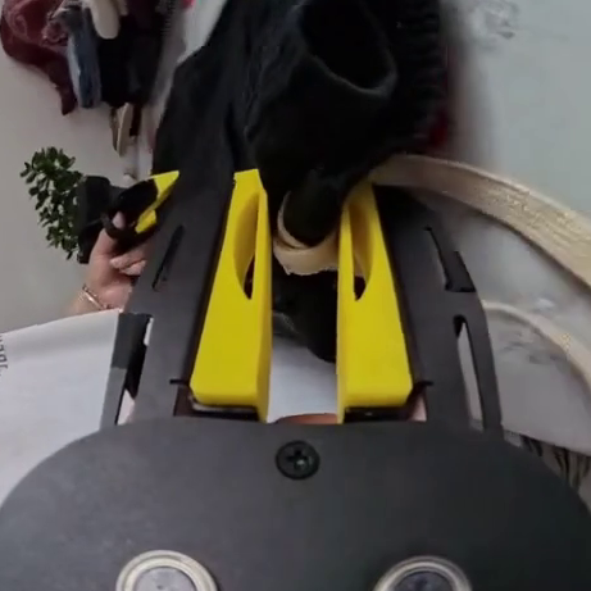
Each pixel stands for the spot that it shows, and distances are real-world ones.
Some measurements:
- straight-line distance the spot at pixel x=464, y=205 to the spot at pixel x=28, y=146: 173.1cm
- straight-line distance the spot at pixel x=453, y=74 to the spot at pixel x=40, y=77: 177.1cm
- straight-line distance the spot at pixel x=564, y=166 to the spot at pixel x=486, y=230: 4.7cm
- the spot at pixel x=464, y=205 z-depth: 15.6cm
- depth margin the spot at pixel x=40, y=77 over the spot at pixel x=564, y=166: 104.0cm
